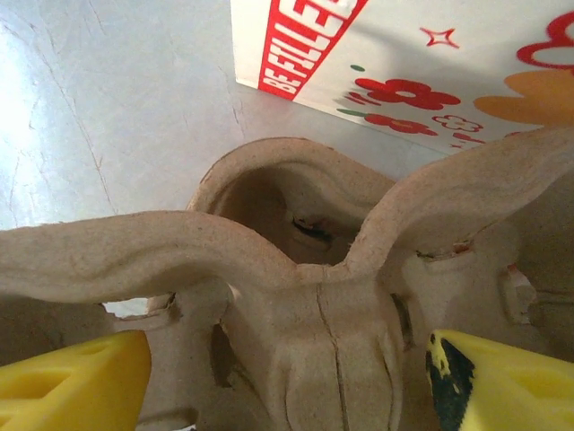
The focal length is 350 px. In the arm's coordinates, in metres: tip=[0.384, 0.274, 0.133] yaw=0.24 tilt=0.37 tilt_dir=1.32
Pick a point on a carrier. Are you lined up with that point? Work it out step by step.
Carrier: at (305, 269)
Where the gripper would land: (288, 349)
Error right in the picture: about 0.004 m
Error up in the picture: about 0.023 m
Picture right, in the arm's axes = (cos(yaw), sin(yaw)) = (cos(0.24), sin(0.24)) = (0.971, 0.238)
Picture up, in the arm's axes = (-sin(yaw), cos(yaw)) = (-0.238, 0.971)
Move = error right * picture right + error up * picture up = 0.004 * (0.971, 0.238) + 0.023 * (-0.238, 0.971) = (-0.002, 0.023) m
New position = tip + move = (0.384, 0.274) + (-0.002, 0.023) = (0.382, 0.297) m
Distance to move = sqrt((-0.002)^2 + 0.023^2) = 0.023 m
Lined up (within 0.02 m)? 0.023 >= 0.02, so no
